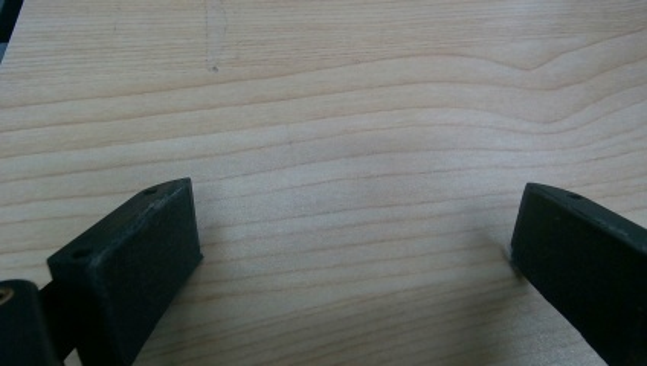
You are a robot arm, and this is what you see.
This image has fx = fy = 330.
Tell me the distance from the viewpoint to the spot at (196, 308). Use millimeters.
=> 90
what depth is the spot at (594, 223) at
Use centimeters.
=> 6.6
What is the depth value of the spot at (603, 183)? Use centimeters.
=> 10.8
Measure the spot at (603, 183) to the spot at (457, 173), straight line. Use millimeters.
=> 48
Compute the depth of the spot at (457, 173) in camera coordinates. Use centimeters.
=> 10.9
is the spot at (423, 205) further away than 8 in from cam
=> nope
